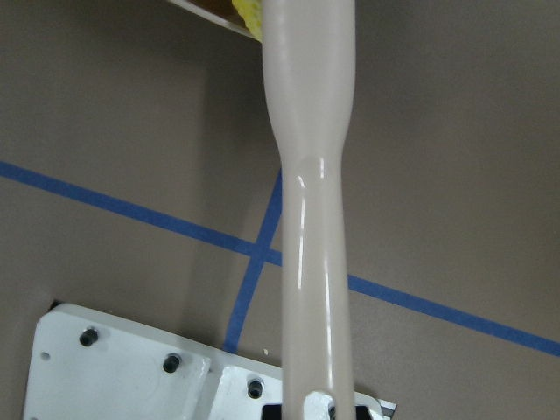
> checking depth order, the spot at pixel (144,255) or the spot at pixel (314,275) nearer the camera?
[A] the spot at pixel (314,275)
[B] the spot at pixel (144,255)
A
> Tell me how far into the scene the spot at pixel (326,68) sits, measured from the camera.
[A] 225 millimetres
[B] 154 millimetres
B
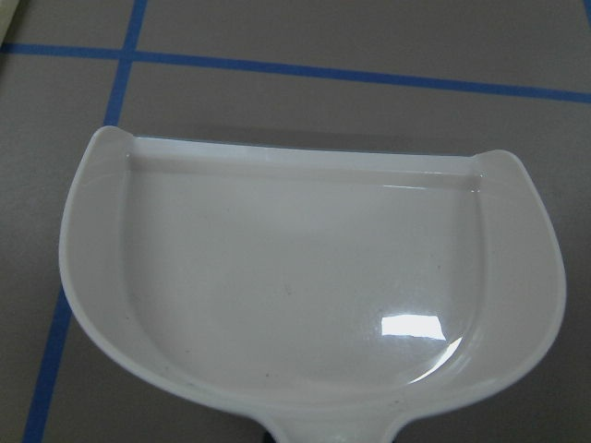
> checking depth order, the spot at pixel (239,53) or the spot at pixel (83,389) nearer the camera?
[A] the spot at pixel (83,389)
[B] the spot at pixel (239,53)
A
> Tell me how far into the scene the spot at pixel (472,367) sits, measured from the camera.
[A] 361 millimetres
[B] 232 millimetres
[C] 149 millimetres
B
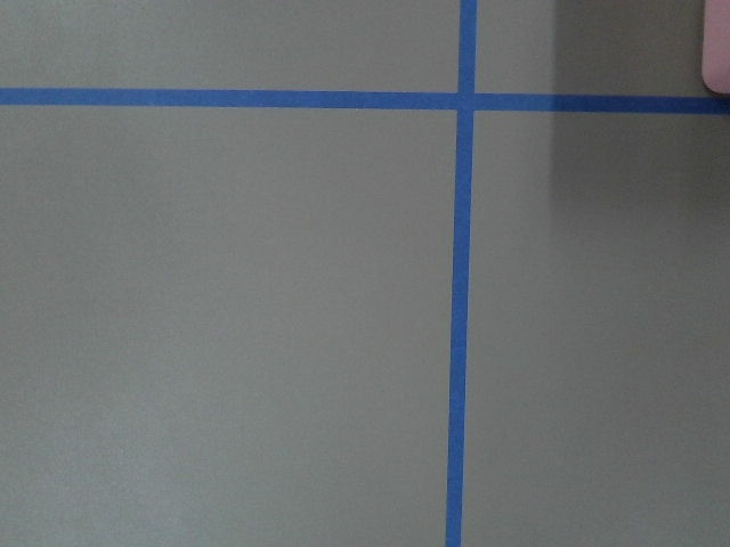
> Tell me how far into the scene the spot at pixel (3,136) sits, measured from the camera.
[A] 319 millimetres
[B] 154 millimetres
A
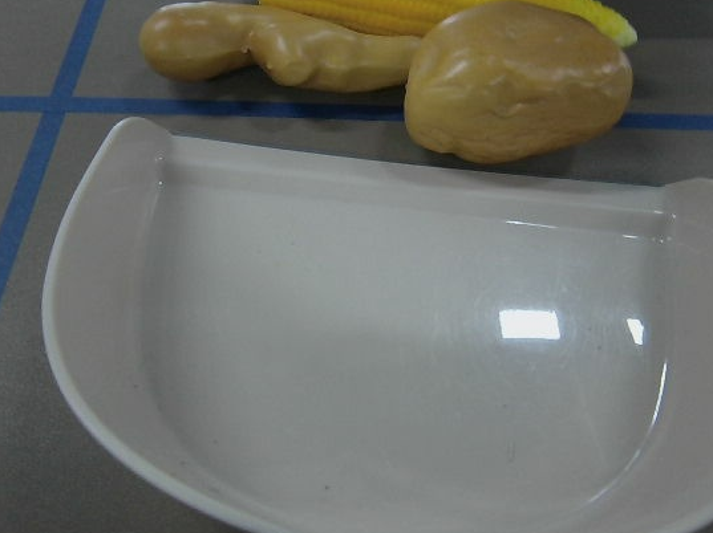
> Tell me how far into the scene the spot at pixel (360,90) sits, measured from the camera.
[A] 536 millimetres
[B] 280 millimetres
B
